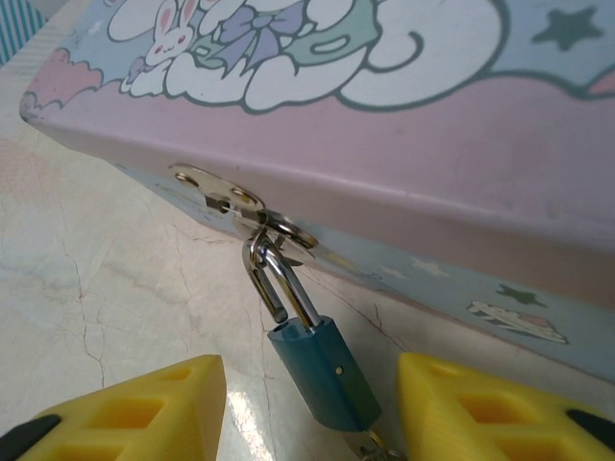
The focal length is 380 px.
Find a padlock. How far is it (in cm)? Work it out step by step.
Position in the image: (312, 350)
Opposite edges: (249, 239), (359, 431)
Span in the image = sqrt((359 - 249)^2 + (431 - 239)^2) = 221 px
Actual span: about 4.9 cm
Distance = focal length * actual span / span in the image = 380 * 4.9 / 221 = 8.4 cm
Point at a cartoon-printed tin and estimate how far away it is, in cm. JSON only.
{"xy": [432, 138], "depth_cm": 4.1}
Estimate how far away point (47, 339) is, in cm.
17.9
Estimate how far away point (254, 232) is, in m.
0.09
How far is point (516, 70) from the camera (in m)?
0.04
